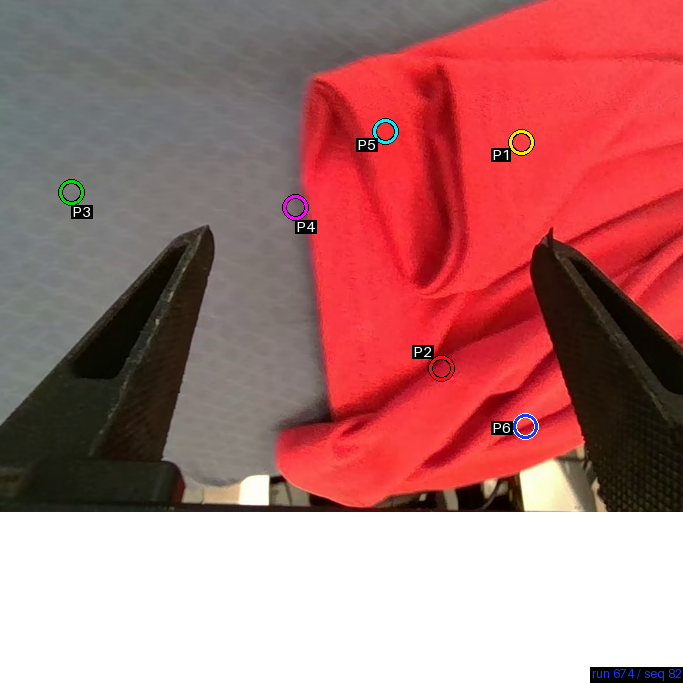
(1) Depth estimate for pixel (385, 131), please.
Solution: 14.0cm
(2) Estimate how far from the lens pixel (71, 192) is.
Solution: 15.0cm
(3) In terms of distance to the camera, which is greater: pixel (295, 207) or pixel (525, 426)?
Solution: pixel (525, 426)
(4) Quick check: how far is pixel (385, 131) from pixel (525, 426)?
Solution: 12.9cm
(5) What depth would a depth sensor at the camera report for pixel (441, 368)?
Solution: 17.1cm
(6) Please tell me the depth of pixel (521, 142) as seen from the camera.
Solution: 15.1cm
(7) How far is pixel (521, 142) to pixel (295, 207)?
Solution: 7.7cm
